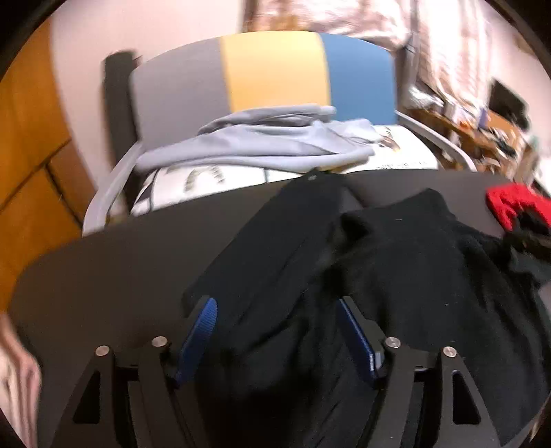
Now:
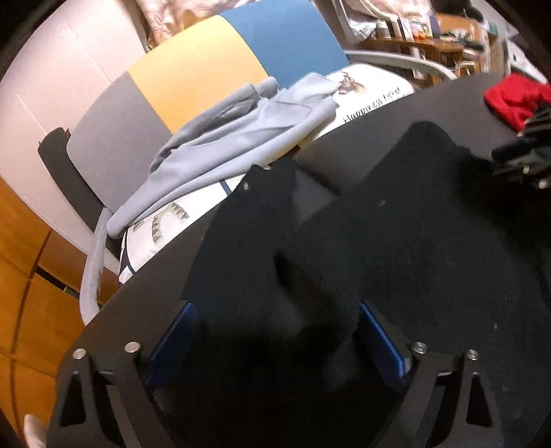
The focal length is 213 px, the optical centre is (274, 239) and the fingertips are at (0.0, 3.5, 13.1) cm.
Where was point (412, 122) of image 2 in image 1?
[426, 188]
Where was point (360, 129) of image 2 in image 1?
[386, 177]
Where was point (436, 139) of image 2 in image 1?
[441, 204]
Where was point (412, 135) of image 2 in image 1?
[426, 196]
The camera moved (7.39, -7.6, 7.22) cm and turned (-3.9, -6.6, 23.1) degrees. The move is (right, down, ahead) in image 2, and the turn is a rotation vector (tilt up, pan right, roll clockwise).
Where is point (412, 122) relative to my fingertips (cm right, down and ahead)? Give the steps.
Same point in image 1: (426, 188)
Lens distortion: too large to triangulate
Depth by eye ~ 20.1 cm
Right of the camera ~ 17.8 cm
Down from the camera ~ -15.1 cm
From the fingertips = (right, down, depth) - fingertips = (17.8, -15.1, 20.1) - (0.0, 3.5, 13.1) = (17.8, -18.6, 7.0) cm
Between the fingers? no
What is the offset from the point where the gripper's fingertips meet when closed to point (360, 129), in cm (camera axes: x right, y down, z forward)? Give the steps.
Same point in image 1: (386, 177)
Lens distortion: too large to triangulate
Depth by eye ~ 23.2 cm
Right of the camera ~ 11.0 cm
Down from the camera ~ -14.3 cm
From the fingertips = (right, down, depth) - fingertips = (11.0, -14.3, 23.2) - (0.0, 3.5, 13.1) = (11.0, -17.8, 10.1) cm
Between the fingers? no
